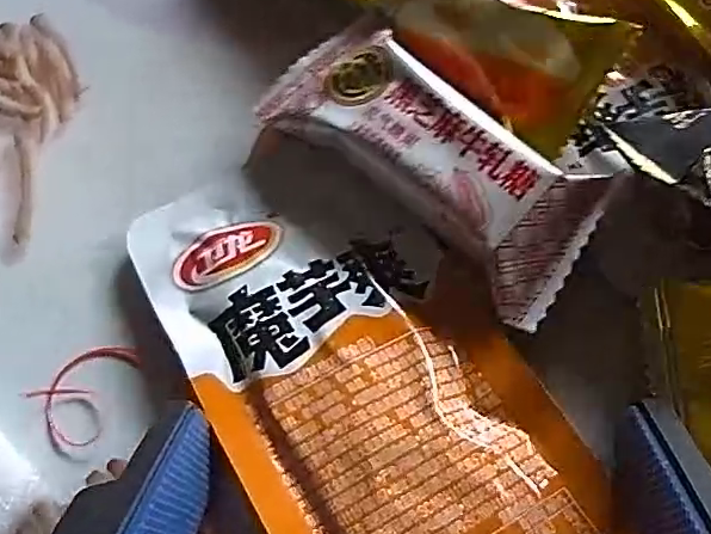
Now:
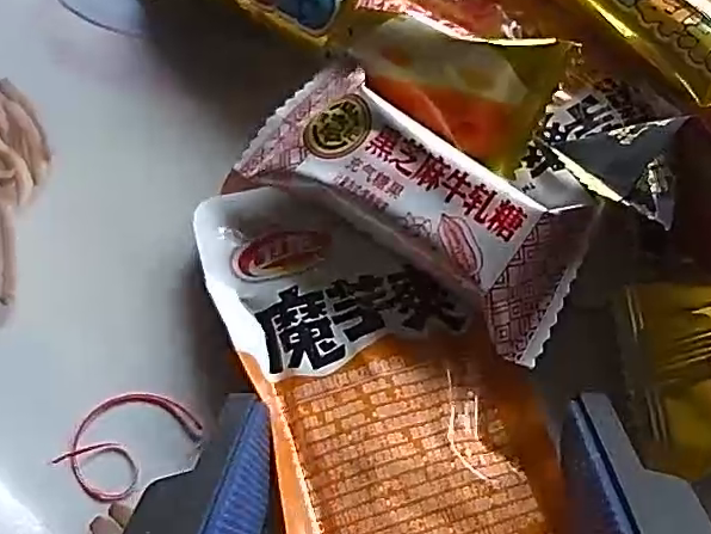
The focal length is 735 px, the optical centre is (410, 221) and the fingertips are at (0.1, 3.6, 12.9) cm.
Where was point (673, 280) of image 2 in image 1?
out of view
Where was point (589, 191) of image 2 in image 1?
[639, 172]
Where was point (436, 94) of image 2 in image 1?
[486, 61]
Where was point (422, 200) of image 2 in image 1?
[436, 152]
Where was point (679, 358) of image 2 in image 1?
[706, 358]
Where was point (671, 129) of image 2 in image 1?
out of view
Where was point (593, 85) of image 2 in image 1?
[648, 69]
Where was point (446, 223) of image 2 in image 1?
[458, 177]
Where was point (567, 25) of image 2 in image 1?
[625, 8]
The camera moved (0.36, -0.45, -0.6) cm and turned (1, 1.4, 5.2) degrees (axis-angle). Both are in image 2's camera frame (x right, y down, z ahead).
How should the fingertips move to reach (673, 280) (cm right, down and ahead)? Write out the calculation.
In image 1: out of view, so can't triangulate
Depth by eye ≈ 13.2 cm
Right of the camera ≈ 5.0 cm
Down from the camera ≈ 1.1 cm
From the fingertips = (right, down, depth) - fingertips = (5.0, 1.1, 13.2) - (0.1, 3.6, 12.9) = (4.9, -2.5, 0.3) cm
If I closed now, would that point be between the fingertips? no
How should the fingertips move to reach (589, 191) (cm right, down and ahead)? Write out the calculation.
In image 1: (639, 172)
Lens distortion: too large to triangulate
Depth by eye ≈ 13.3 cm
Right of the camera = (x - centre x) × depth / focal length = (589 - 410) × 13.3 / 735 = 3.2 cm
Down from the camera = (y - centre y) × depth / focal length = (191 - 221) × 13.3 / 735 = -0.5 cm
From the fingertips = (right, down, depth) - fingertips = (3.2, -0.5, 13.3) - (0.1, 3.6, 12.9) = (3.1, -4.1, 0.4) cm
If I closed now, would that point be between the fingertips? no
